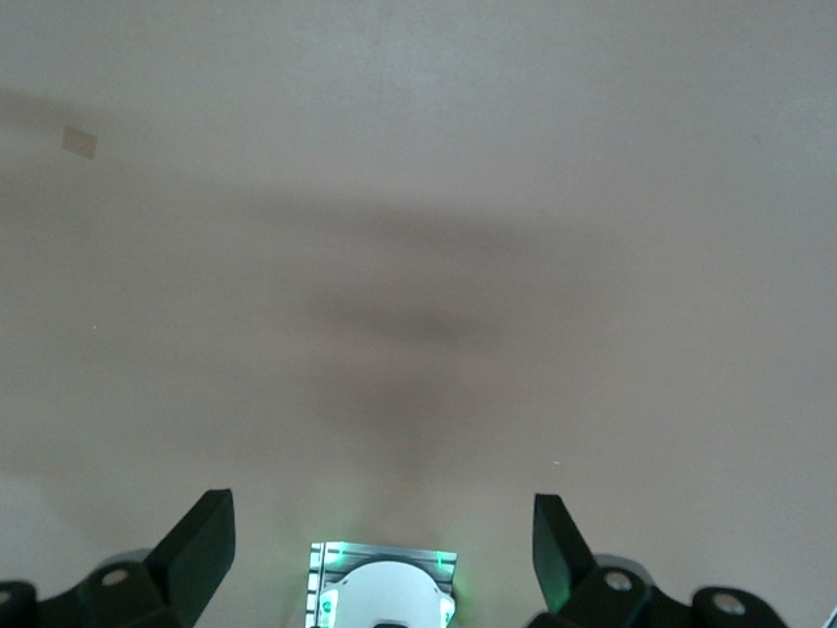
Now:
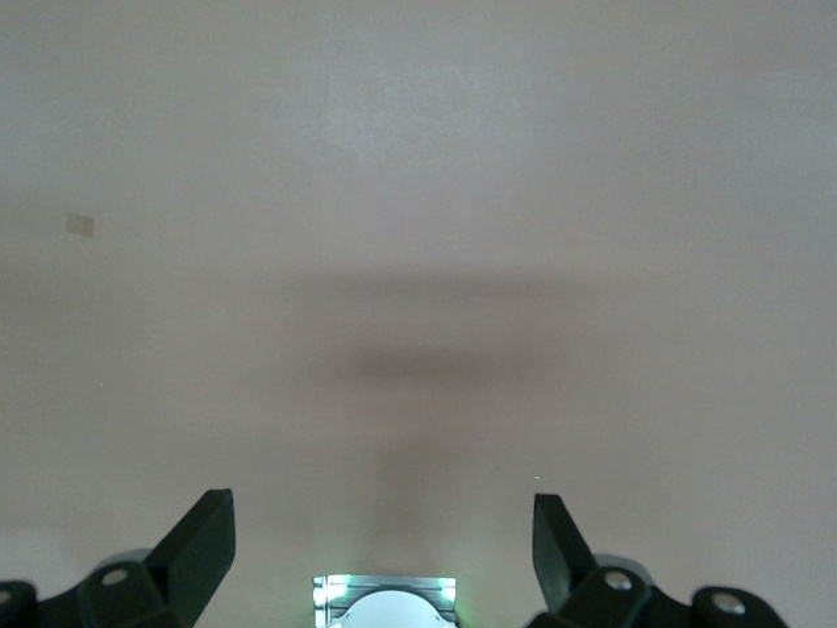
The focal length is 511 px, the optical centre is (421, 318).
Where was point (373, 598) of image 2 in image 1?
[371, 568]
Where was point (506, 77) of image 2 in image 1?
[593, 28]
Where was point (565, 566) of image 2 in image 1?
on the gripper
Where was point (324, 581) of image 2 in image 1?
[322, 547]
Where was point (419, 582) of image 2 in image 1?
[417, 553]
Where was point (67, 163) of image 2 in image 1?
[66, 65]
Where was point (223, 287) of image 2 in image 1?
[241, 232]
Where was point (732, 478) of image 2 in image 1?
[742, 478]
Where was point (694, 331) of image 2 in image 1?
[737, 331]
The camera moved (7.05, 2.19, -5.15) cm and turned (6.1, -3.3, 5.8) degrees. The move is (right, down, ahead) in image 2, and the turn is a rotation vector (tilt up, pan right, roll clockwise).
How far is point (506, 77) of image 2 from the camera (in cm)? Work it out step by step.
Same point in image 1: (593, 28)
Lens distortion: small
Without the rotation = (593, 28) rotated by (-6.1, 3.3, -5.8) degrees = (589, 75)
Disparity in x = 589 − 506 = 83 px
Pixels from centre = 589 − 421 = 168 px
Depth = (focal length × move right − pixels from centre × move ahead) / disparity = (511 × 7.05 − 168 × (-5.15)) / 83 = (3602.55 − (-865.2)) / 83 = 4467.75 / 83 = 53.8 cm
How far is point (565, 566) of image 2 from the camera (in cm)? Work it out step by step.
Same point in image 1: it moves with the camera, so can't triangulate
Estimated depth ≈ 11.5 cm
